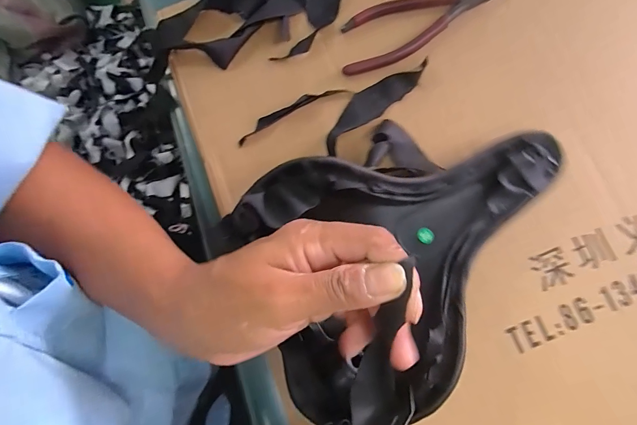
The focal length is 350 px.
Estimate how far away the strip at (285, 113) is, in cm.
29.3
